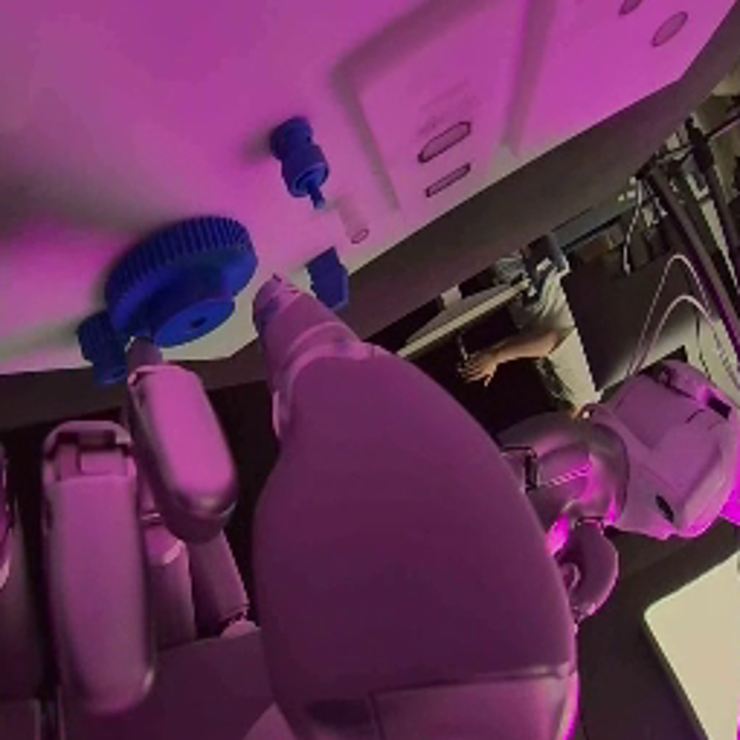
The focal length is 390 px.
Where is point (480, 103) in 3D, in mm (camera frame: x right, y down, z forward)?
(44, -78, 135)

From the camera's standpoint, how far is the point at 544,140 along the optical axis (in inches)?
8.15

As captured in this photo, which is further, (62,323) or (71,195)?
(62,323)

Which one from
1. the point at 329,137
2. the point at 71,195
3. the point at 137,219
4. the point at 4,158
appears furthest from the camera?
the point at 329,137

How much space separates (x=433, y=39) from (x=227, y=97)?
5.6 centimetres

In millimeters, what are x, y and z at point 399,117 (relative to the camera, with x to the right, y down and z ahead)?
(12, -65, 119)

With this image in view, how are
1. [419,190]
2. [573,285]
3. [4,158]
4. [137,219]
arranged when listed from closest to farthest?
[4,158] < [137,219] < [419,190] < [573,285]

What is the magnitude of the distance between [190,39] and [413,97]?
71 mm

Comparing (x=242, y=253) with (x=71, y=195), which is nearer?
(x=71, y=195)

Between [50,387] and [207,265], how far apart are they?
14.7 centimetres

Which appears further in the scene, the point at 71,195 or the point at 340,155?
the point at 340,155

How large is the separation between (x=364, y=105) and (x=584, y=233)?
1372 millimetres

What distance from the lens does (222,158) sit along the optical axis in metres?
0.103

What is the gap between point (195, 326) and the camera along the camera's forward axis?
0.474ft

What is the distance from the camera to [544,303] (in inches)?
63.56

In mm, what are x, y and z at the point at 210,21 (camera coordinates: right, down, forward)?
(-28, -58, 64)

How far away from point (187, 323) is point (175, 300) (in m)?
0.014

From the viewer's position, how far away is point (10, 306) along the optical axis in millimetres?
89

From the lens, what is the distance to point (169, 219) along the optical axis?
0.112 meters

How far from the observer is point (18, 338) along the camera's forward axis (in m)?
0.106

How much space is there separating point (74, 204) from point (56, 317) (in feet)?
0.187

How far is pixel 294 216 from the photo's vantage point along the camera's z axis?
0.522ft

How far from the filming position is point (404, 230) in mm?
253
